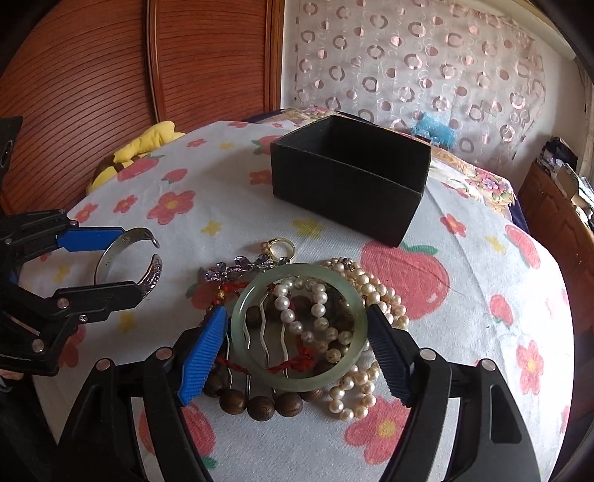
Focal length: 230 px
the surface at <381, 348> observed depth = 8.9 centimeters
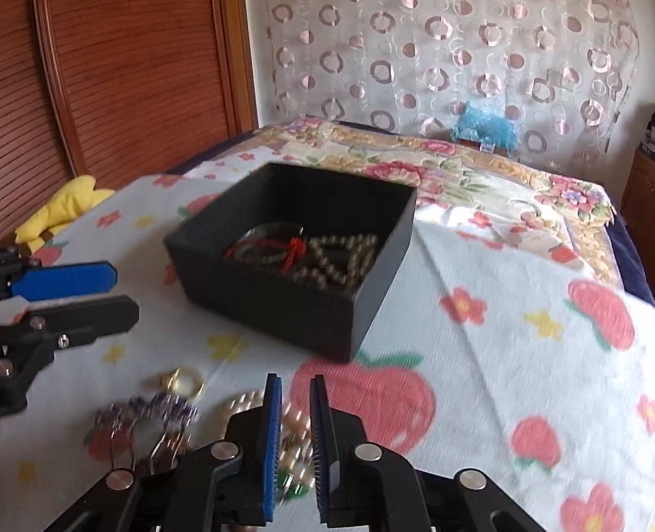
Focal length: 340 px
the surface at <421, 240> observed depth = 28.2 centimeters
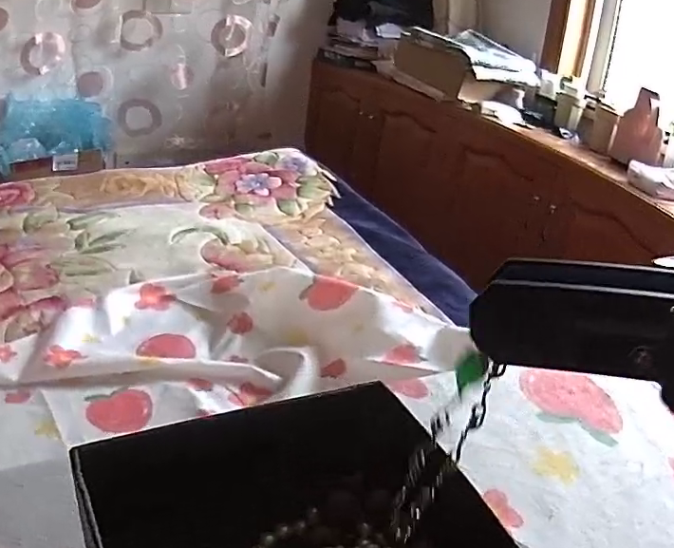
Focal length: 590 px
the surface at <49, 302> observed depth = 81.8 centimeters
